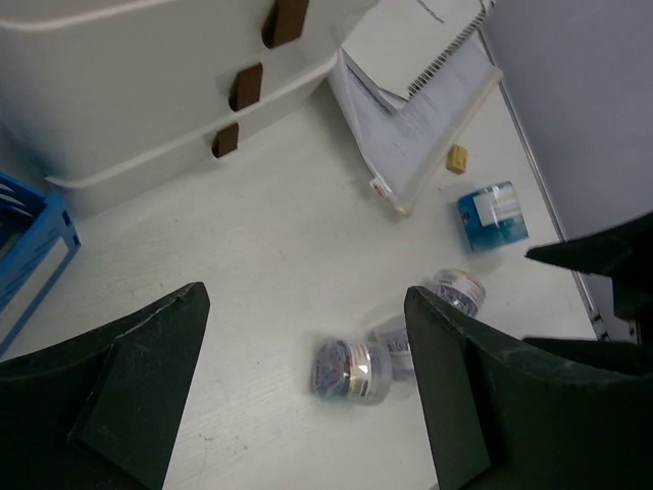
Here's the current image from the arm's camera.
Operator: What is the depth value of the spot at pixel (371,401)?
(1) 18.1cm
(2) 36.0cm
(3) 9.1cm
(4) 71.8cm
Robot: 2
Operator: How far does the camera sit from the spot at pixel (604,346)?
(1) 102.0cm
(2) 27.7cm
(3) 66.0cm
(4) 42.8cm
Robot: 2
Operator: Camera distance of the spot at pixel (634,355)?
(1) 26.3cm
(2) 88.4cm
(3) 48.3cm
(4) 161.9cm
Robot: 1
Operator: Estimate depth: the spot at pixel (223,48).
(1) 44.6cm
(2) 21.4cm
(3) 93.1cm
Robot: 2
Operator: Distance of the spot at pixel (307,335) from camera < 20cm?
(1) Yes
(2) No
Robot: 2
